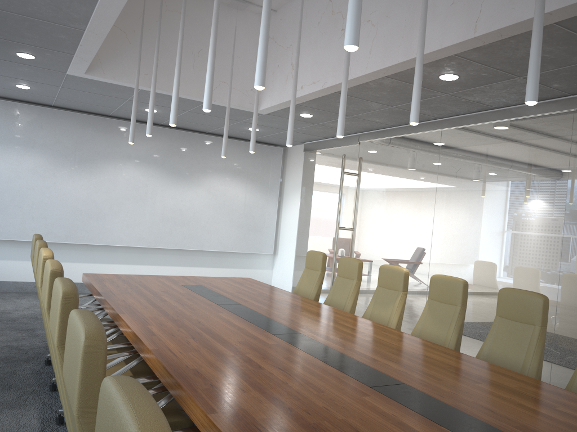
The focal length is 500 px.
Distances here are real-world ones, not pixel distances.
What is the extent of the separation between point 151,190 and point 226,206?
5.44 feet

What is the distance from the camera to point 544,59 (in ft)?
15.2

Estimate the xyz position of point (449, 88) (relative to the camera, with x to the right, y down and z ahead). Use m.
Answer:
(1.88, -1.49, 5.83)

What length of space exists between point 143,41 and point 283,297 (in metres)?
4.13

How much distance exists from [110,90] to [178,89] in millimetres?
3144

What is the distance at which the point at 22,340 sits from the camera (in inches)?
245

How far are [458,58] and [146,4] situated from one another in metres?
4.52

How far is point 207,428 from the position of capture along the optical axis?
87.7 inches

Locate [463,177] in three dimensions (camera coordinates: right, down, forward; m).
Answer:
(2.44, -0.54, 6.98)

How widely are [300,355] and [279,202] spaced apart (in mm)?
8515

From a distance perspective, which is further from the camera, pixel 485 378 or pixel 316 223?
pixel 316 223

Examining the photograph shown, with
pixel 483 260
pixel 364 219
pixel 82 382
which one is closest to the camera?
pixel 82 382

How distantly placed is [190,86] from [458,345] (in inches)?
204

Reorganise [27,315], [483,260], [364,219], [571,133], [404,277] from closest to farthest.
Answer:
[404,277], [571,133], [483,260], [27,315], [364,219]

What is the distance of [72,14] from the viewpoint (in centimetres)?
460

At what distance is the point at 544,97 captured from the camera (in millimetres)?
5818

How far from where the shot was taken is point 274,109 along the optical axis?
780 cm

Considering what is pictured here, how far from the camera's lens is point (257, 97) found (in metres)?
6.48

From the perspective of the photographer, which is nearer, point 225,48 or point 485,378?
point 485,378

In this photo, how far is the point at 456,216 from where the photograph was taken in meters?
7.03

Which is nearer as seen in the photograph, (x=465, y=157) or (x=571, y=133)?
(x=571, y=133)

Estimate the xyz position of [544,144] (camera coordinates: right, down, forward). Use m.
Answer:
(3.05, -0.86, 5.95)

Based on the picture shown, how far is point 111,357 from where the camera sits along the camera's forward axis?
11.7 ft
